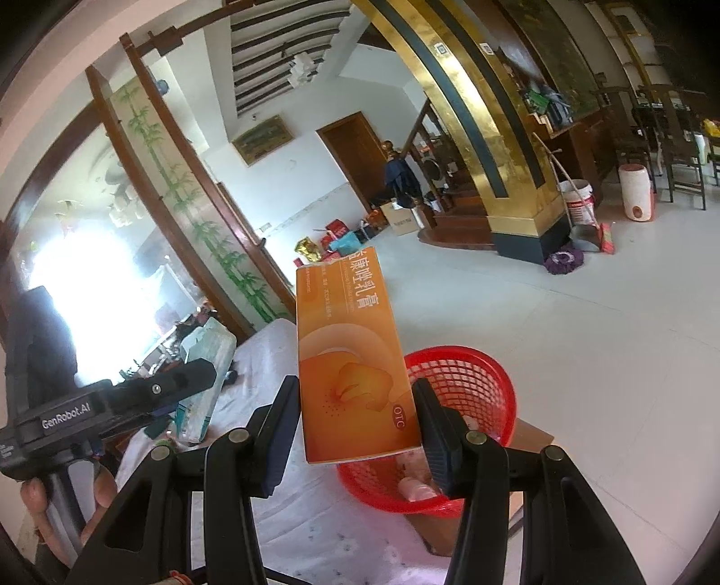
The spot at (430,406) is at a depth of 3.5 inches.
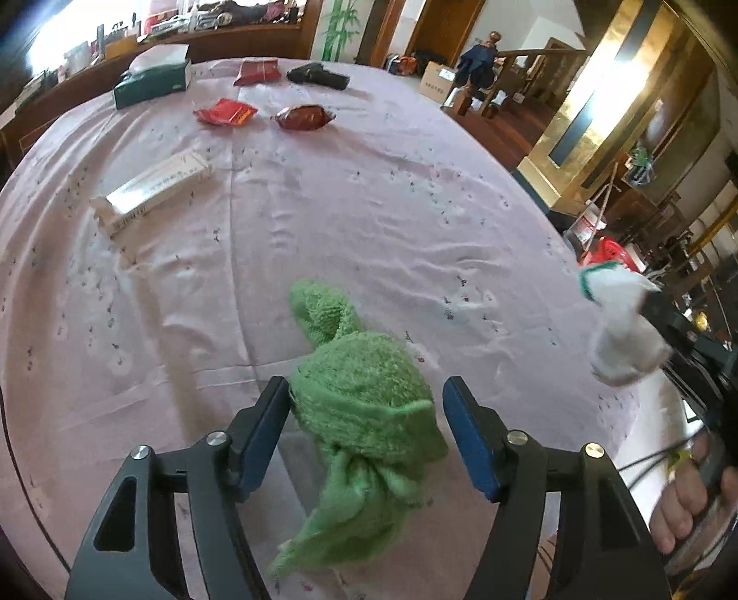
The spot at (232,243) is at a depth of 7.4 inches.
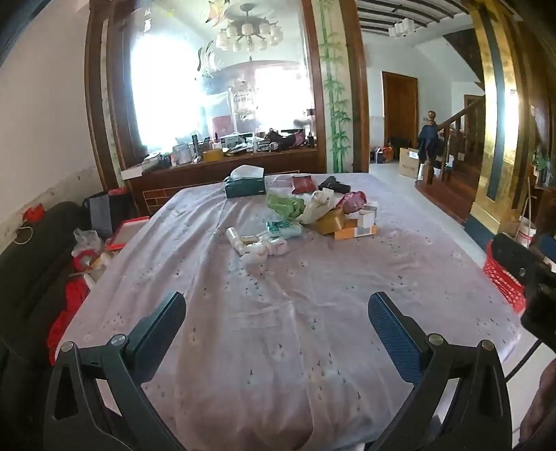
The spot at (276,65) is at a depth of 73.2 inches.
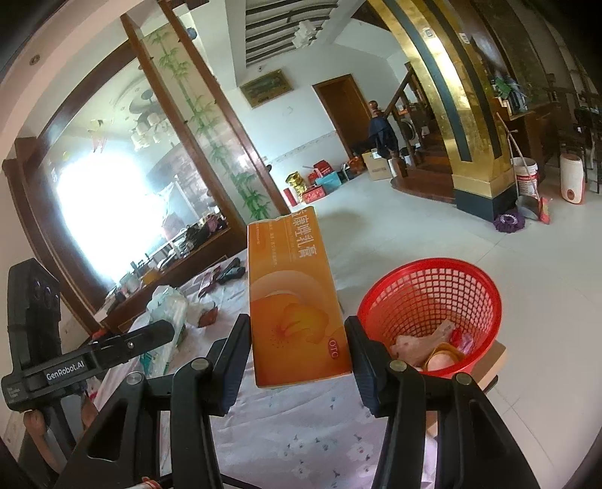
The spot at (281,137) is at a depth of 164.3 inches.
